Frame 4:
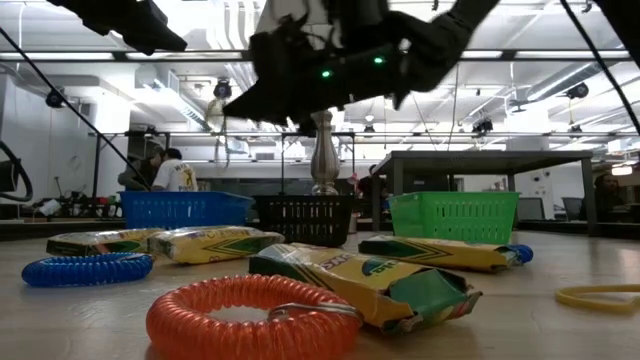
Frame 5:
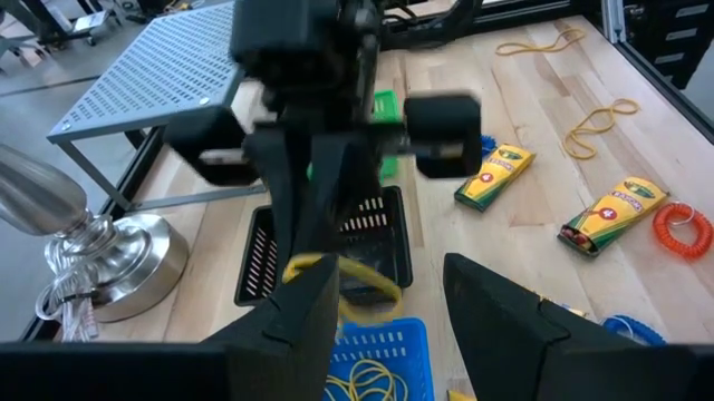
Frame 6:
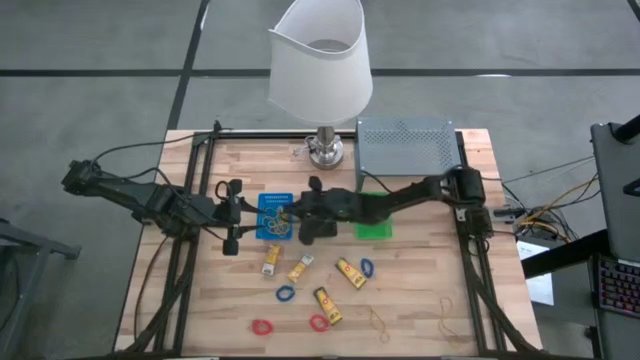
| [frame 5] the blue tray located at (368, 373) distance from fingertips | 22.0 centimeters |
